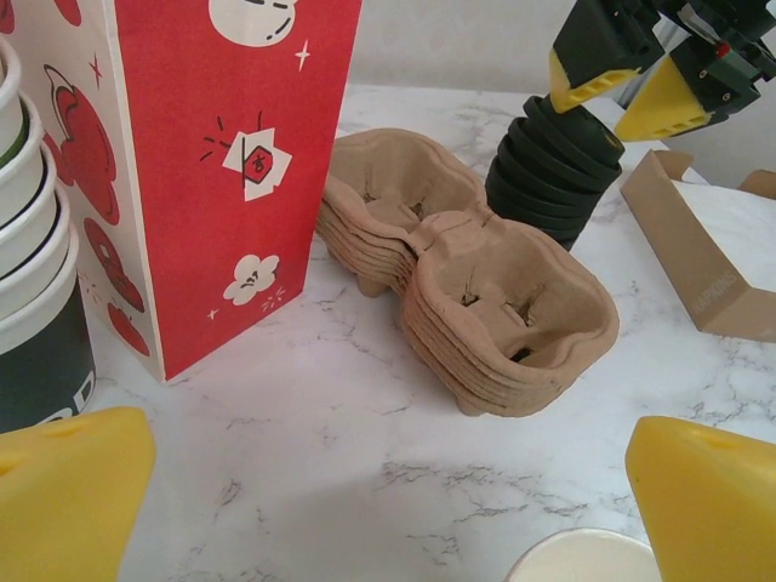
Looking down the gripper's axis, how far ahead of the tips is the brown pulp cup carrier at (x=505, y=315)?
~189 millimetres
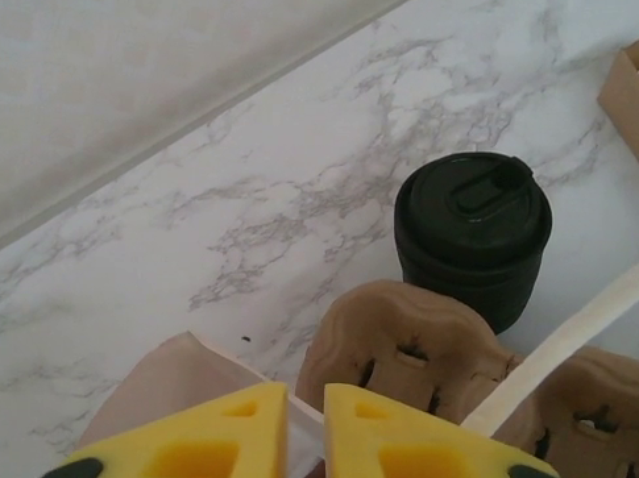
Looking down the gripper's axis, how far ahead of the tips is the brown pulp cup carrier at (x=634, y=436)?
~131 millimetres
